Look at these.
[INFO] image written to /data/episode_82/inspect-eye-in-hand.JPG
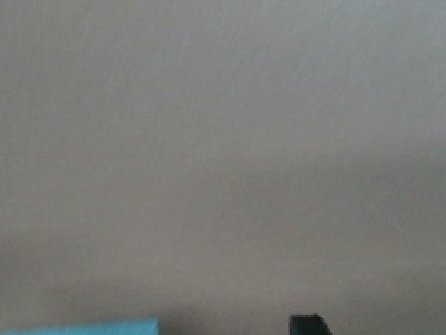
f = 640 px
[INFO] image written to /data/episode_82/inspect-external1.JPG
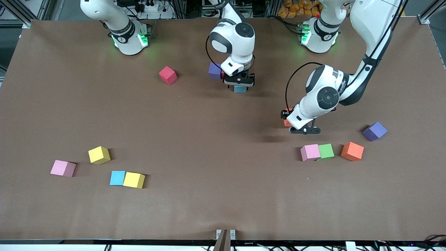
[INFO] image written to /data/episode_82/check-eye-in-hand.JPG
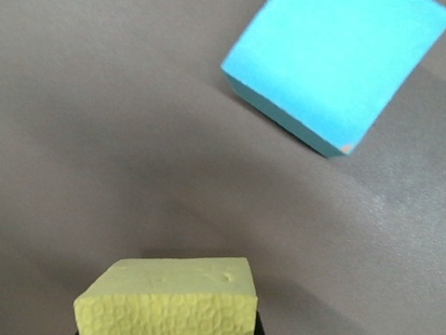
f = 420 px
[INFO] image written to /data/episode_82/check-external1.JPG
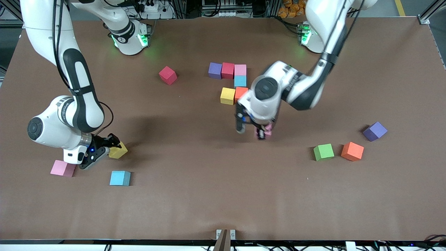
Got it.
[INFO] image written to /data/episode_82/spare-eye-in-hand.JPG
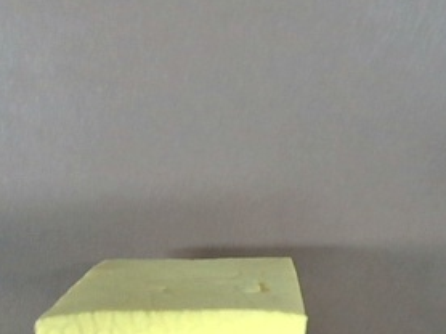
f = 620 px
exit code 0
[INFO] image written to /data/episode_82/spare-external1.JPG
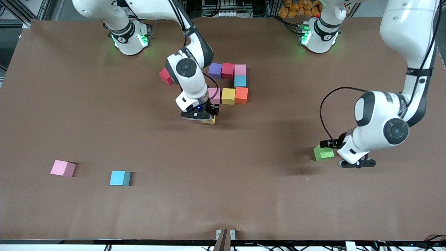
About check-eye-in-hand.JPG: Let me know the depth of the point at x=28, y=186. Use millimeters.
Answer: 237 millimeters
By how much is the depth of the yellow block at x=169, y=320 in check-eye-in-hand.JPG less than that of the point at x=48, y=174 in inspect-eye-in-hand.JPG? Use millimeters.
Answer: 85 millimeters
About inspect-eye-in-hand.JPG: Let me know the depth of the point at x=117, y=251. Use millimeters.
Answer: 216 millimeters
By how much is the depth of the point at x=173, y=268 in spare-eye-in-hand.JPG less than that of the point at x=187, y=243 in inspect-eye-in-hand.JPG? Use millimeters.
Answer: 59 millimeters
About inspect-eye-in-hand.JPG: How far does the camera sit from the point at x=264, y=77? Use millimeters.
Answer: 216 millimeters
